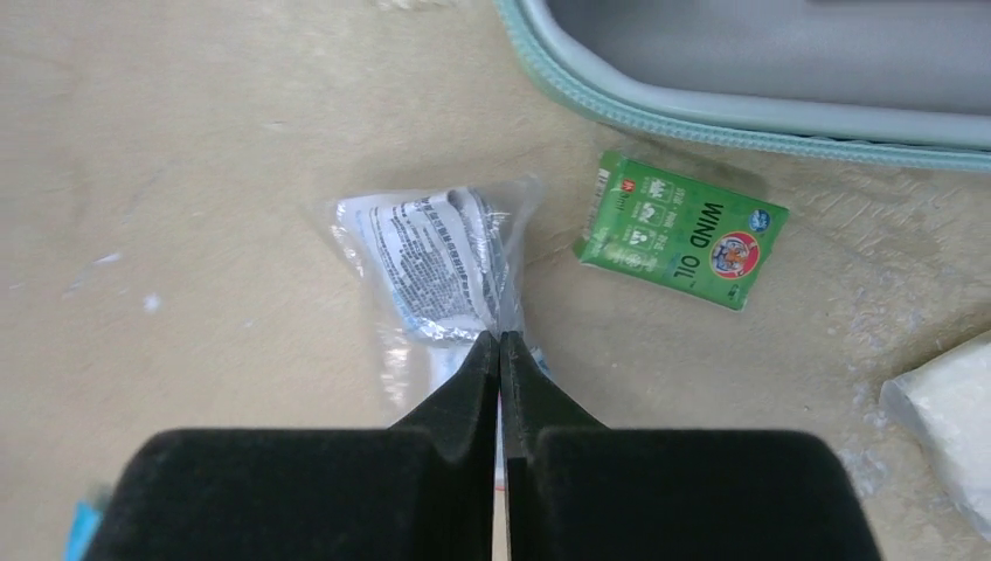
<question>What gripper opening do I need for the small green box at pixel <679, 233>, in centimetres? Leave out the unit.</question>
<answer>3</answer>
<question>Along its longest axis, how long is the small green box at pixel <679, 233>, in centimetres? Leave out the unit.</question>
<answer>6</answer>
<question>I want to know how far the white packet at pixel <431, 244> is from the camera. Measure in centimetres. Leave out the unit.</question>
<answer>15</answer>
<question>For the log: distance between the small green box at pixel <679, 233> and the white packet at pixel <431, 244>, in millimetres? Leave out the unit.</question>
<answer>75</answer>
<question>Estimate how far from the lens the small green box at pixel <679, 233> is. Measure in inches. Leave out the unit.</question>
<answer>6</answer>
